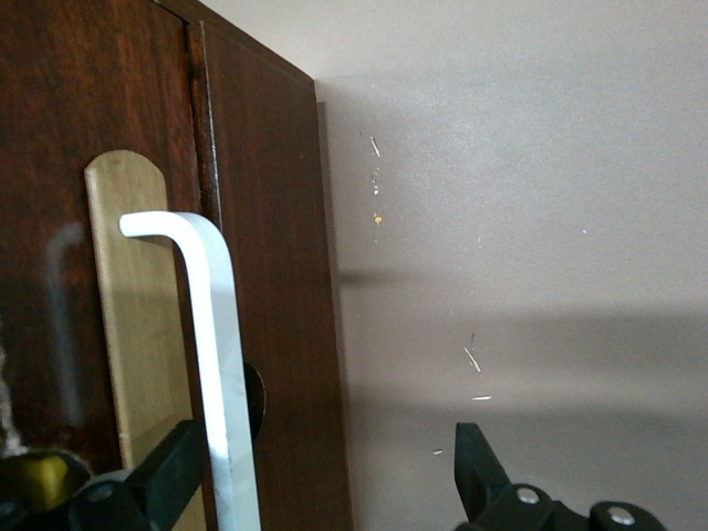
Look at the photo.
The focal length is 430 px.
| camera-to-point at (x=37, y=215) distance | 11 cm |
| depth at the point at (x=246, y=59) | 20 cm |
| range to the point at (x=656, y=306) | 22 cm |
